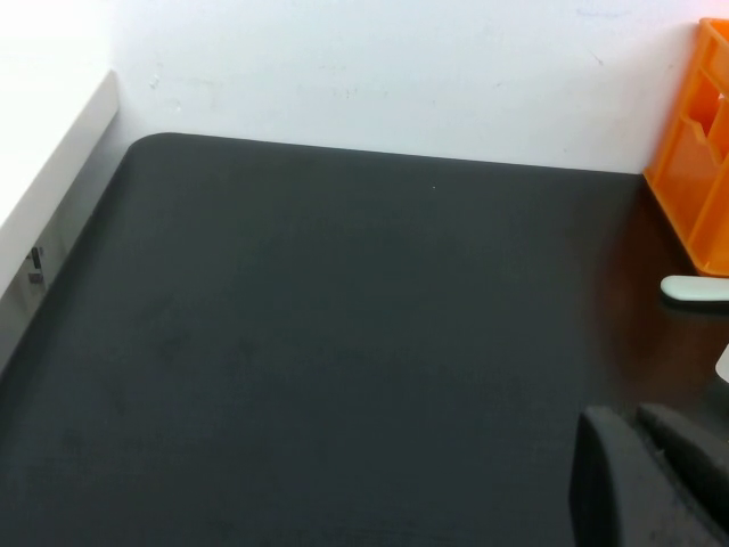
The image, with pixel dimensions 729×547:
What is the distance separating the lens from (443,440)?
1.130ft

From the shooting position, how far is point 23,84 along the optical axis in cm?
50.8

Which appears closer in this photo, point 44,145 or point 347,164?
point 44,145

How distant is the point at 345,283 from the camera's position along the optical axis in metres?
0.430

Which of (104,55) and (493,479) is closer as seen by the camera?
(493,479)

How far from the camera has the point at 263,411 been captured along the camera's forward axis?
1.143 ft

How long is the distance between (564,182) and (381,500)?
0.327 metres

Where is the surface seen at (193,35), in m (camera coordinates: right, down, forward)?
(-0.124, -0.184, 0.515)

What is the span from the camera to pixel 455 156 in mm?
560

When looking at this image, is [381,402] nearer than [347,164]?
Yes

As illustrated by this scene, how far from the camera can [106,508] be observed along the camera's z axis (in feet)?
0.991

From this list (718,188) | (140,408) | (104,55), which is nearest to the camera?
(140,408)

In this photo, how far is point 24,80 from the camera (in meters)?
0.514

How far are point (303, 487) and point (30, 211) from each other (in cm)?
23.8

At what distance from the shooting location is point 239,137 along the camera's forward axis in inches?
22.13

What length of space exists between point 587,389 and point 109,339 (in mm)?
263

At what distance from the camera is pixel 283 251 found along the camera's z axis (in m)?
0.450

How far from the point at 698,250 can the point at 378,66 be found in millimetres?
261

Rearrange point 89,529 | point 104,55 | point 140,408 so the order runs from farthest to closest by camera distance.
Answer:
point 104,55 → point 140,408 → point 89,529

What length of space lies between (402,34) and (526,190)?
0.490ft

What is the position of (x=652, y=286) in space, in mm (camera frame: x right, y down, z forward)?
(191, 3, 453)

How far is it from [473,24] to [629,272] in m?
0.206

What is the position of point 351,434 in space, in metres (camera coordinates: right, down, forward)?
(-0.004, 0.076, 0.342)
